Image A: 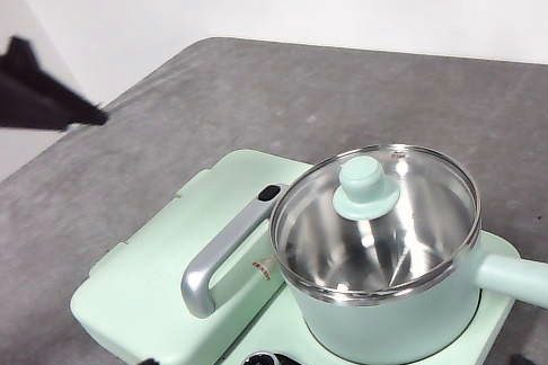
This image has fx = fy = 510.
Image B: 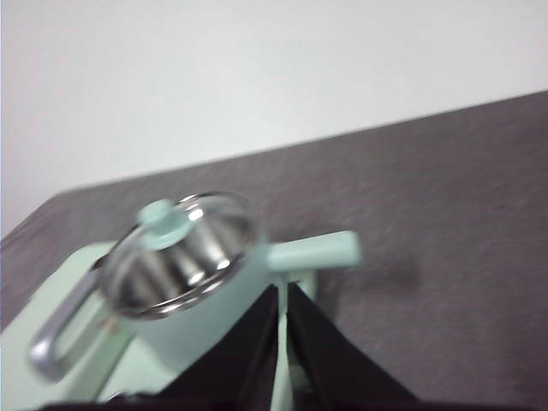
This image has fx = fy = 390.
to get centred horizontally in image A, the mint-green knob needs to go left.
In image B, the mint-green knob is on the left.
